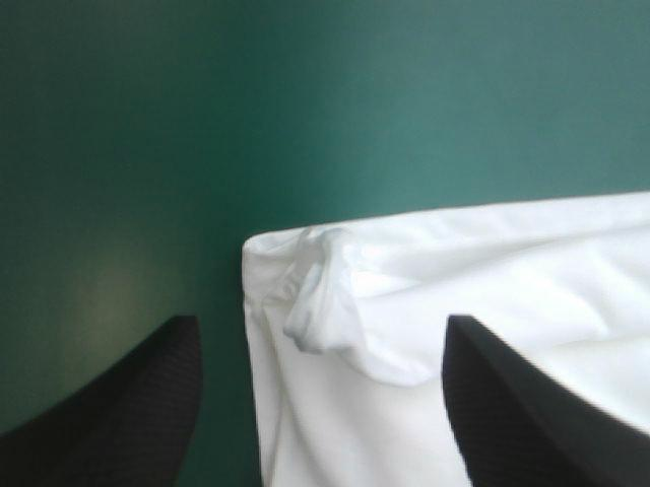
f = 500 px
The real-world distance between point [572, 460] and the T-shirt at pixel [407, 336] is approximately 17.8 cm.
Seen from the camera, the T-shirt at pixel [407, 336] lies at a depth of 24.0 cm.
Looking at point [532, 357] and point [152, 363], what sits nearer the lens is point [152, 363].
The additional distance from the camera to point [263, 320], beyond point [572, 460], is 17.4 cm.
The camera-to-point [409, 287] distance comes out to 24.0 cm.
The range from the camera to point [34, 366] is 24.0 cm.
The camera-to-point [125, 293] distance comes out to 23.9 cm.
